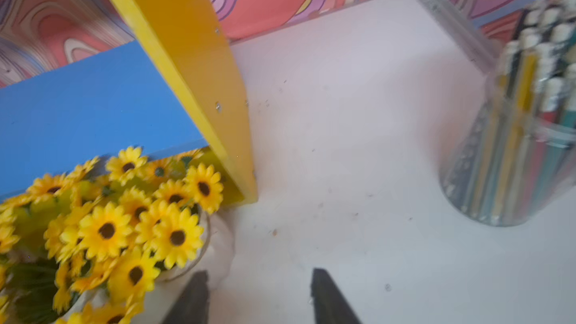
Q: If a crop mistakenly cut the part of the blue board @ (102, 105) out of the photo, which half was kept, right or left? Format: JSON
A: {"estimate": "right"}
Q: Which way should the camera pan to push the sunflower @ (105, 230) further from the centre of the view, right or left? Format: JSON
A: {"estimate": "right"}
